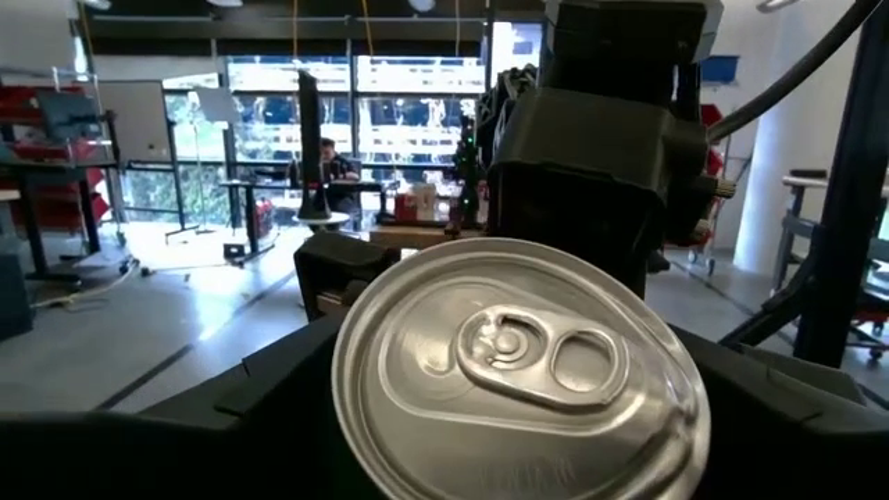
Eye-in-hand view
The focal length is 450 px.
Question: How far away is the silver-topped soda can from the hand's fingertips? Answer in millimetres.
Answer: approximately 39 millimeters

